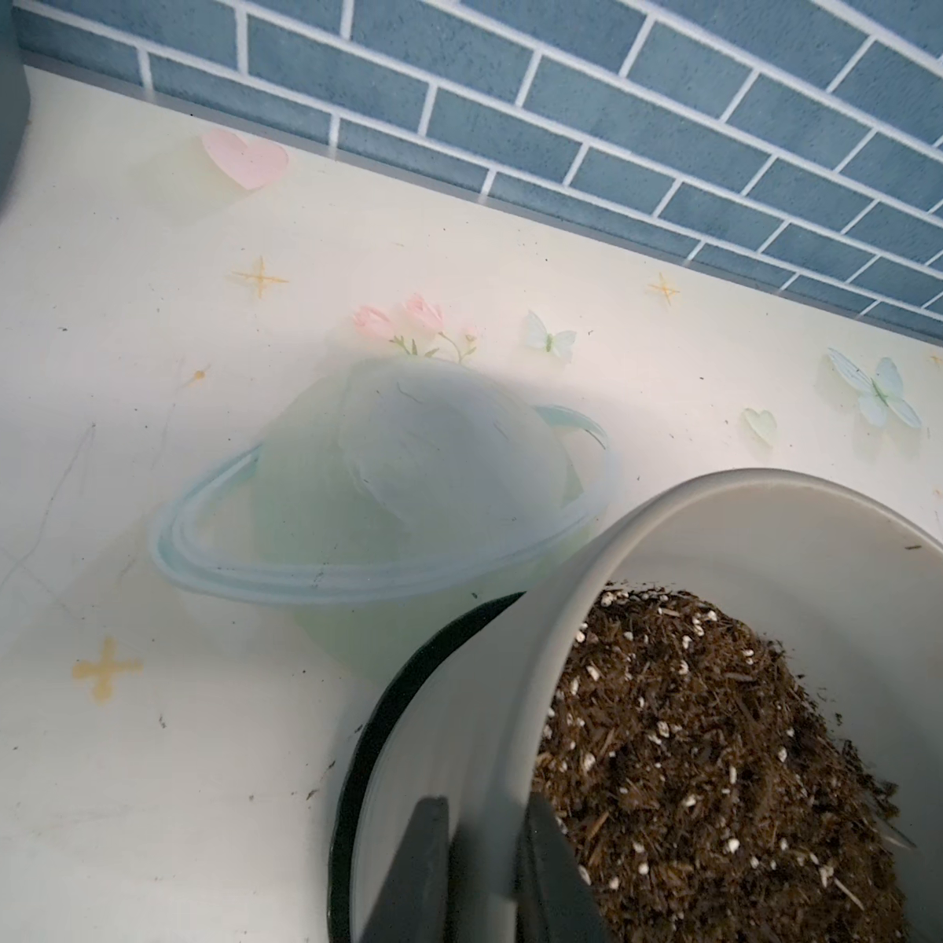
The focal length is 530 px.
Q1. How far must the arm move sideways so the gripper is aligned with the soil at [721, 813]?
A1. 0.077 m to the right

Q2. For the gripper to line up with the soil at [721, 813], what vertical move in the gripper's frame is needed?
A2. 0.072 m down

Q3. Forward gap along the gripper's pointing direction between gripper tips and the soil at [721, 813]?
A3. 0.048 m

